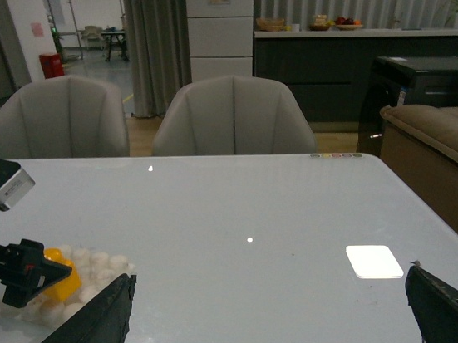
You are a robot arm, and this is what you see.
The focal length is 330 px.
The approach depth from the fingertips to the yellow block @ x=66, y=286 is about 0.211 metres.
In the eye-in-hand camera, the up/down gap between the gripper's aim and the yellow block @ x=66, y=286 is 0.210 metres down.
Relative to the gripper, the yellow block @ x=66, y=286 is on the left.
